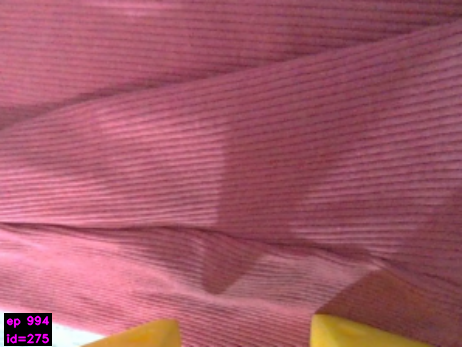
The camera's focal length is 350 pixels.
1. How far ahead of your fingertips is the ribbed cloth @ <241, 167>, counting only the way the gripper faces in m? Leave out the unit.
0.013
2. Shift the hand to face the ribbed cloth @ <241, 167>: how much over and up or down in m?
0.001 left, 0.043 up
